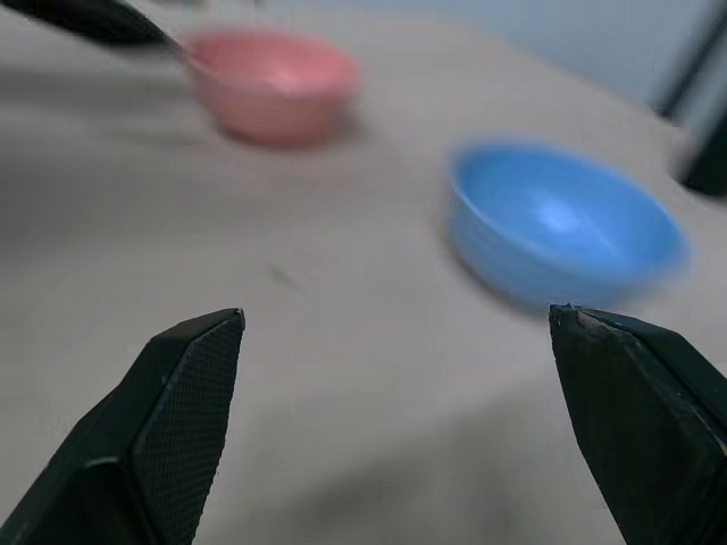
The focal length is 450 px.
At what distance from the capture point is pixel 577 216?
30.0cm

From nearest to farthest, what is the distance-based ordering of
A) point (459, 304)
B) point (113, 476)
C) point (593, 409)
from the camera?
point (113, 476) → point (593, 409) → point (459, 304)

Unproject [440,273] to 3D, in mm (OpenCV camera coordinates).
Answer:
(50, 1, 271)

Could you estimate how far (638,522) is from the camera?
2.64 inches

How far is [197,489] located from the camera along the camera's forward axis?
0.073m

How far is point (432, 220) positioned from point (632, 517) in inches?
9.98

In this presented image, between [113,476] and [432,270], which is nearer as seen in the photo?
[113,476]

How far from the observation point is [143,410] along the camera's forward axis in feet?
0.201

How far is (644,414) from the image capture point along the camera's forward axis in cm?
6.6

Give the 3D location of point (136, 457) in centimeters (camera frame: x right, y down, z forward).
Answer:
(-2.8, 2.4, 5.7)

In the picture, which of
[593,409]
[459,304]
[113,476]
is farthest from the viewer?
[459,304]

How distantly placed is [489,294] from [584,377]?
18.1 cm

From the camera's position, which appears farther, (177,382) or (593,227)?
(593,227)

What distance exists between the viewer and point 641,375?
2.64 inches

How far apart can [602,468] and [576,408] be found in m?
0.013

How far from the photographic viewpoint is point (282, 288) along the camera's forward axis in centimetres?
24.2

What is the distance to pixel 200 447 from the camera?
0.246 feet

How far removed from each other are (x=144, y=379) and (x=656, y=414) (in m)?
0.075

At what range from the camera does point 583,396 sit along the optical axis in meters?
0.085

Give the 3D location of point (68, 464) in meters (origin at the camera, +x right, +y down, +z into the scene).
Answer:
(-0.037, 0.025, 0.056)

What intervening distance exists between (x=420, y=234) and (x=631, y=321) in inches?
8.62
